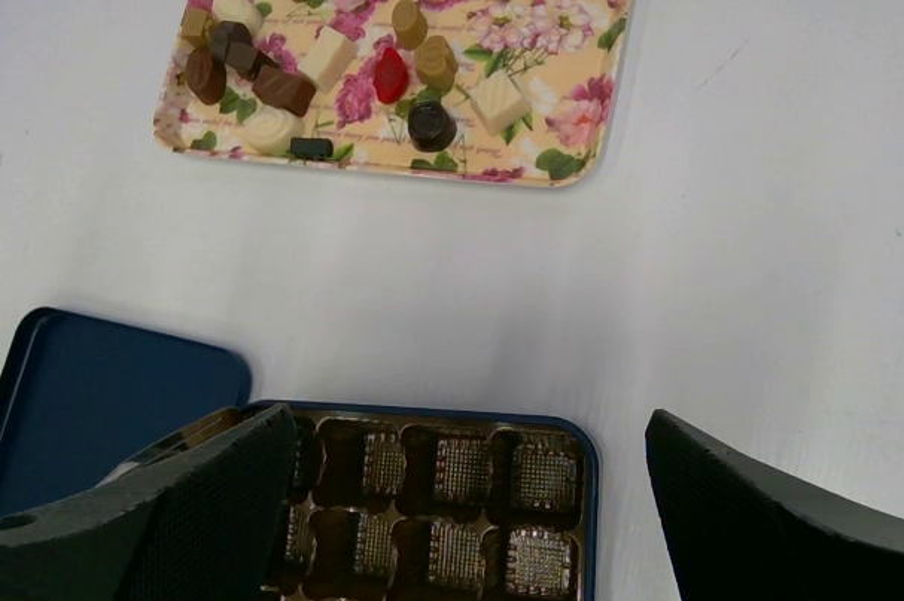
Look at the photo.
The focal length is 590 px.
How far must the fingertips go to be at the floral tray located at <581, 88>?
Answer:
about 25.4 centimeters
